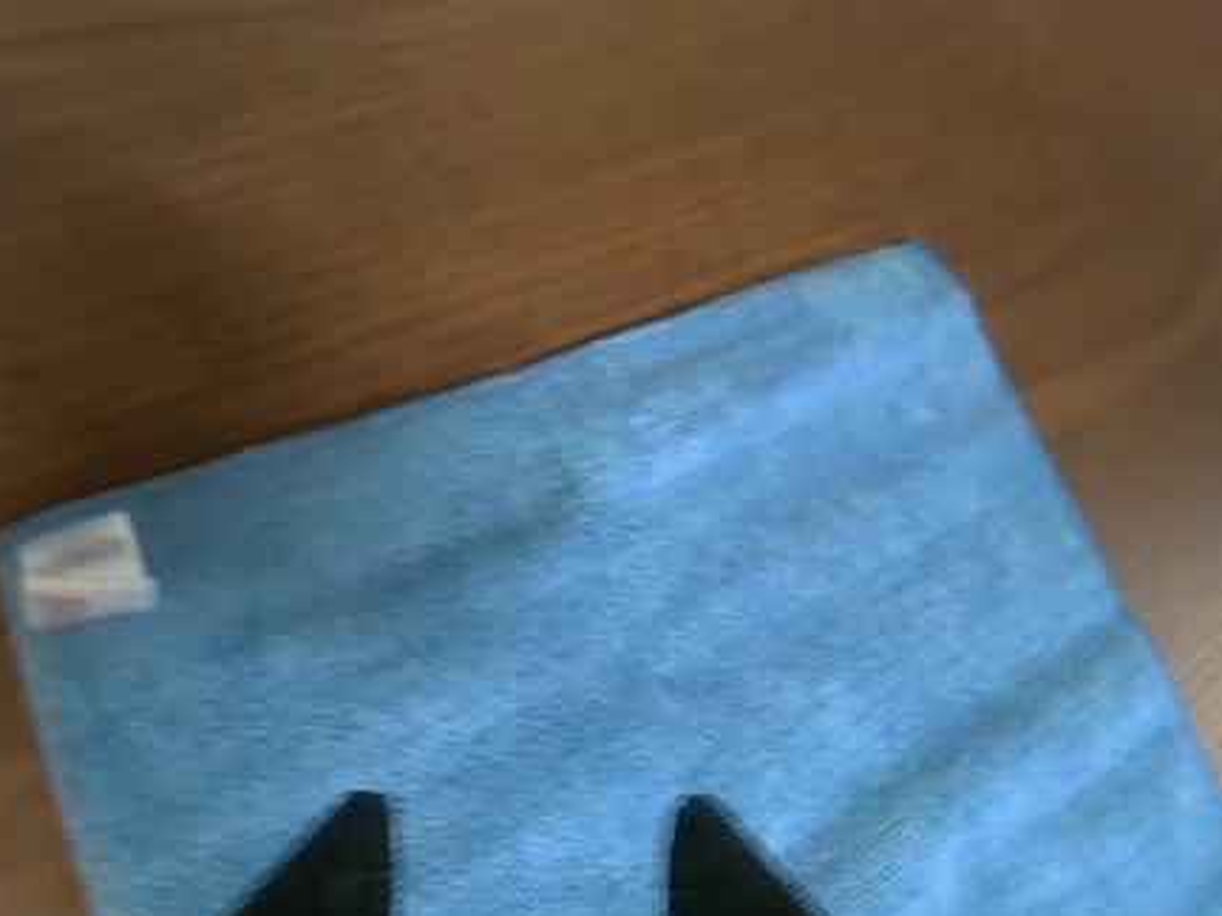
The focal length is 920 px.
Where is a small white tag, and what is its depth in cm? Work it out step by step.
Location: (83, 579)
Edges: (22, 581), (142, 559)
Apparent size = √((142 − 22)² + (581 − 559)²) = 122 px
Real size ≈ 2.3 cm
Depth = focal length × real size ÷ apparent size = 920 × 2.3 ÷ 122 = 17.3 cm
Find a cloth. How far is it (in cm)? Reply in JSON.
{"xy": [690, 565], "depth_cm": 22.9}
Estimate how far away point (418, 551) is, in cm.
20.9
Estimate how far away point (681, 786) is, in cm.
21.5
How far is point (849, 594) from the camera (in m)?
0.24
